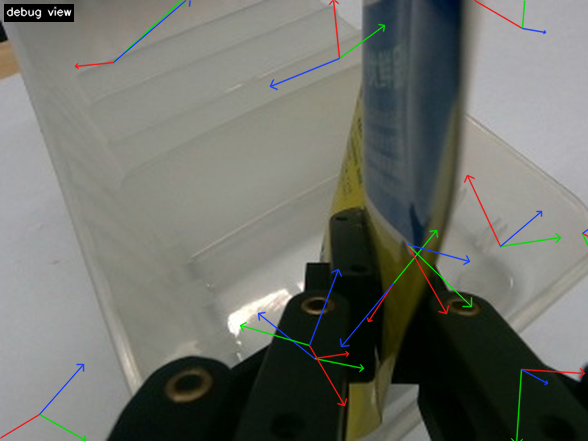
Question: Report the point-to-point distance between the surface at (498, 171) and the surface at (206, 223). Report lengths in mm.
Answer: about 158 millimetres

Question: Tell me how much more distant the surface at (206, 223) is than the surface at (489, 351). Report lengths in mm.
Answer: about 146 millimetres

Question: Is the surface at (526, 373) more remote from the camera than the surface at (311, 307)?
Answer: no

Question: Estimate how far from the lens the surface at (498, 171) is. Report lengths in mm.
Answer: about 208 millimetres

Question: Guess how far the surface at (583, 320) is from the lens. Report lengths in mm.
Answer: about 161 millimetres

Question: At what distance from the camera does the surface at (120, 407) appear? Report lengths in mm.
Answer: about 169 millimetres

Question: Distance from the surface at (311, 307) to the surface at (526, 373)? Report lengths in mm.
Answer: about 37 millimetres

